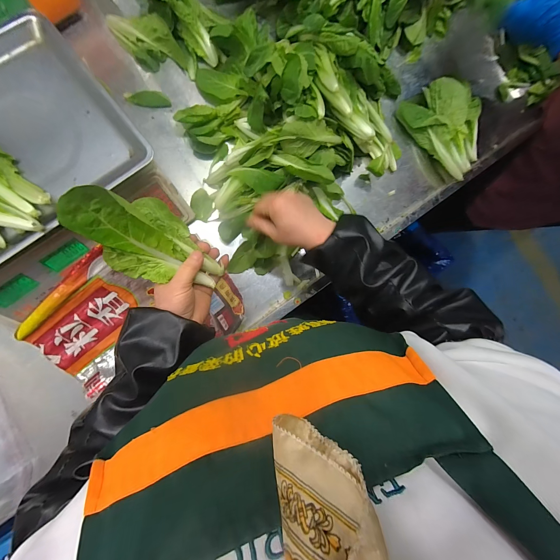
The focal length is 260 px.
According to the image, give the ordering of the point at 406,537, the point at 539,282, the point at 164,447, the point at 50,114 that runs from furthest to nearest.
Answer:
1. the point at 539,282
2. the point at 50,114
3. the point at 164,447
4. the point at 406,537

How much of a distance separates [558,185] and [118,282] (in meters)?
0.882

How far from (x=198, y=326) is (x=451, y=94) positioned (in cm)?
62.4

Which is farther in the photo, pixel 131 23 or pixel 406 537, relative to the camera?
pixel 131 23

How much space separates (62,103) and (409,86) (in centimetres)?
63.1

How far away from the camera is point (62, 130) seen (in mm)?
354

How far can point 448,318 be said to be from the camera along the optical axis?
0.948 ft

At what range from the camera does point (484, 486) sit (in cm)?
14.1

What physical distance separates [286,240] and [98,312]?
0.344m

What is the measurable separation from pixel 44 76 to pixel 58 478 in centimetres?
48.6

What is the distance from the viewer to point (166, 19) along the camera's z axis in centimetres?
43.6

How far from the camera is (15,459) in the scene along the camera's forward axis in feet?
1.367

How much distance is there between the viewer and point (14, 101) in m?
0.343

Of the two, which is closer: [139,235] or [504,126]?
[139,235]

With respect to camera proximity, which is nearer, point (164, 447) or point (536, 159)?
point (164, 447)

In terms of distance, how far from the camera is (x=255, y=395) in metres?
0.211

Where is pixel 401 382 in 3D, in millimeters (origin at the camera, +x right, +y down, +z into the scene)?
(91, 77, 194)

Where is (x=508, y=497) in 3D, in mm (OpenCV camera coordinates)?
(119, 114, 134)

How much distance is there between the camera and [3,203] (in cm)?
32.1

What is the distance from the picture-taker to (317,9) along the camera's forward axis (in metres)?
0.452

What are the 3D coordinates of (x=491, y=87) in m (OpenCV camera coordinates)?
(0.464, -0.422, 0.564)

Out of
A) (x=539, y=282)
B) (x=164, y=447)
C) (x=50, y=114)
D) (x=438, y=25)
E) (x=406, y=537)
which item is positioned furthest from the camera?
(x=539, y=282)

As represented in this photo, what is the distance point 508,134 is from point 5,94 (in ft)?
2.972
